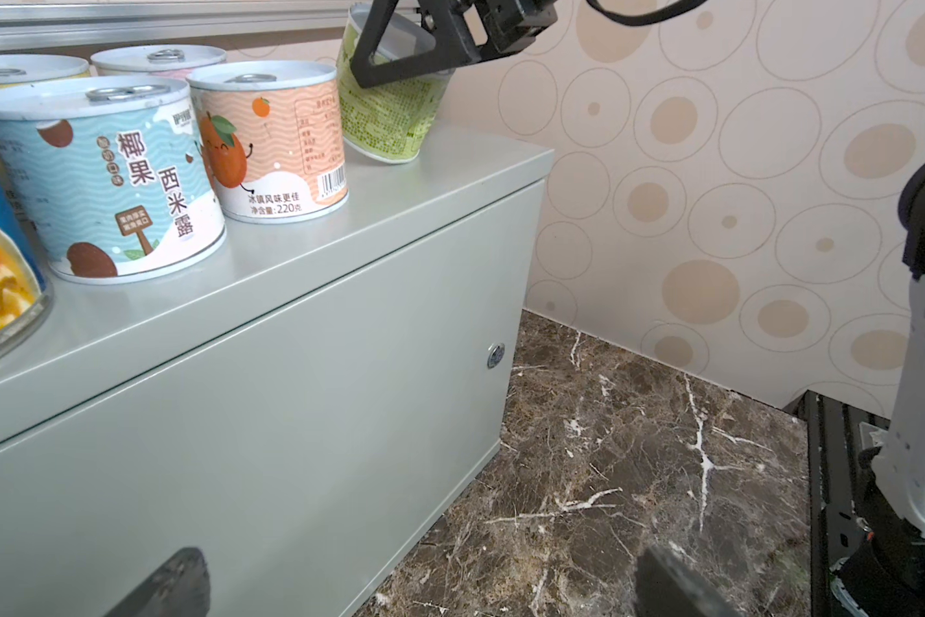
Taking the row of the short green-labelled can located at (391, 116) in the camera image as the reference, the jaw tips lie below it.
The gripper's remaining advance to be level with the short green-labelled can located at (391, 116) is 24.0 centimeters.
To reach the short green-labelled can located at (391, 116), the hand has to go left.
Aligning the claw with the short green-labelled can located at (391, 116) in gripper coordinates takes 1.6 centimeters to the left and 7.4 centimeters up.
